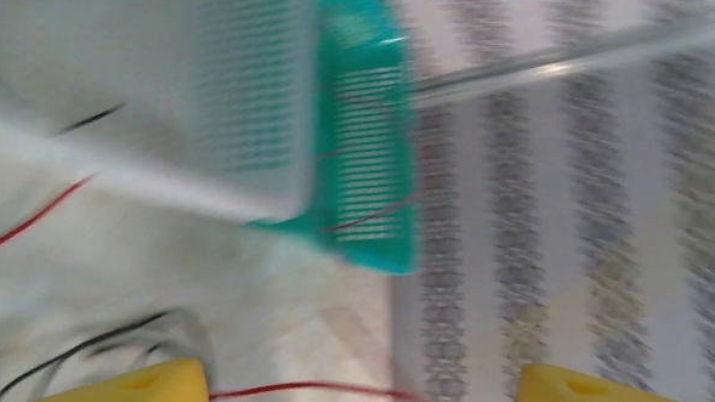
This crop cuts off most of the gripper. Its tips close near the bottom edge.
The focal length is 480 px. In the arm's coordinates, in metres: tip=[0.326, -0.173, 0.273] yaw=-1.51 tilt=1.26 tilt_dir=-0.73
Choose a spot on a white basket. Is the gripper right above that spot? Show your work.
White basket: pixel (199, 52)
Going straight down, the gripper lands: left of the image
Error right in the image ≈ 0.192 m
Error up in the image ≈ 0.266 m
Image right, in the arm's axes = (cos(yaw), sin(yaw)) = (cos(-1.51), sin(-1.51)) = (0.061, -0.998)
Image up, in the arm's axes = (-sin(yaw), cos(yaw)) = (0.998, 0.061)
Move = error right * image right + error up * image up = 0.192 * (0.061, -0.998) + 0.266 * (0.998, 0.061) = (0.277, -0.175) m
New position = tip + move = (0.326, -0.173) + (0.277, -0.175) = (0.603, -0.348) m
Length of the move = sqrt(0.277^2 + (-0.175)^2) = 0.328 m
Lined up (within 0.02 m)? 0.328 >= 0.02, so no
